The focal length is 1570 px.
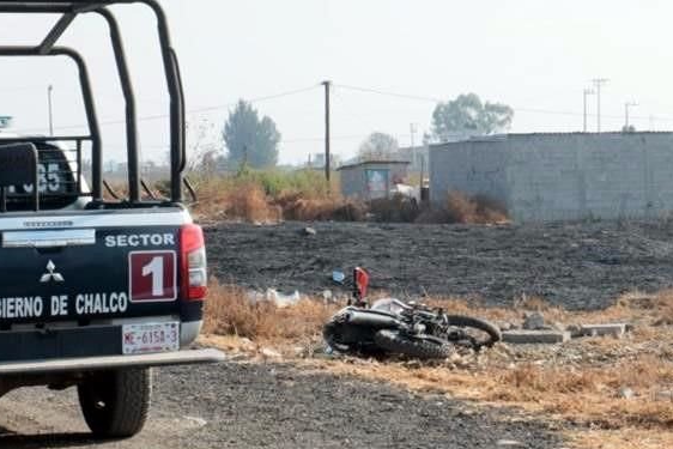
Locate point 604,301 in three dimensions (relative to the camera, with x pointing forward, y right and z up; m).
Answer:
(24.02, 4.04, -1.16)

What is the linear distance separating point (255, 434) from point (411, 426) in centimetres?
118

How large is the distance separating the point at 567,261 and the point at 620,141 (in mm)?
25848

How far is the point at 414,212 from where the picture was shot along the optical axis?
56.6m

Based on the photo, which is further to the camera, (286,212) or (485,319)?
(286,212)

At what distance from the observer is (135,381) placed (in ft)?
33.8

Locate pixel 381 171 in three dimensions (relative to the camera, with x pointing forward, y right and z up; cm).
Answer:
(6715, 191, 225)

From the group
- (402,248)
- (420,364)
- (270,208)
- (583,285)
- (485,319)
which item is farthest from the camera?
(270,208)

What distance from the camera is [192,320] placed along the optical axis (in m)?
9.68

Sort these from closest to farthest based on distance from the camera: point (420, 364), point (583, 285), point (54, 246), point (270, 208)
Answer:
point (54, 246) → point (420, 364) → point (583, 285) → point (270, 208)

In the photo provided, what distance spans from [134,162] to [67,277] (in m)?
2.14

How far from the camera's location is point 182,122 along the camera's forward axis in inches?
401

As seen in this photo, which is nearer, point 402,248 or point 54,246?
point 54,246

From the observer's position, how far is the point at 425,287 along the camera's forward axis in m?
26.4

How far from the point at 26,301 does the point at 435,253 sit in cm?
2604

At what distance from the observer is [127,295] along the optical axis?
941cm

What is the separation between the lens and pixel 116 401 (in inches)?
407

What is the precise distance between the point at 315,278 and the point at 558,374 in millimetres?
14209

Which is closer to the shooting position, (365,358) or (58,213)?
(58,213)

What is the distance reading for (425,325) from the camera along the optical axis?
16.1 metres

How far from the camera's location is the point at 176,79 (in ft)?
33.2

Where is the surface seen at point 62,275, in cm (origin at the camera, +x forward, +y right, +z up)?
(919, -161, -30)

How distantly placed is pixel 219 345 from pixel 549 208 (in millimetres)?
40514
